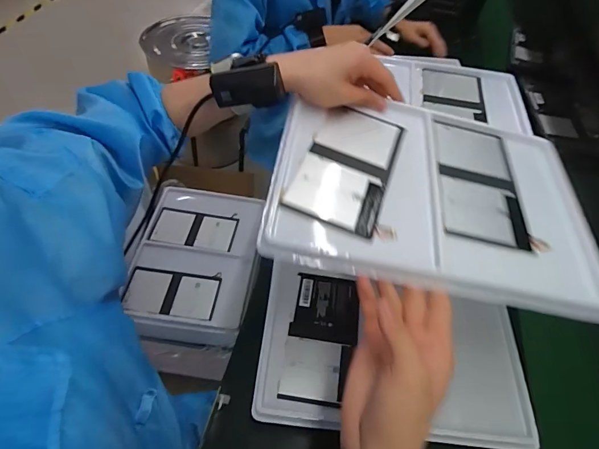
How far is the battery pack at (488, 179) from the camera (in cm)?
42.5
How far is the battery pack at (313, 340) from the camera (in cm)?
50.9
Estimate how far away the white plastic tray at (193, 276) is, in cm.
81.3
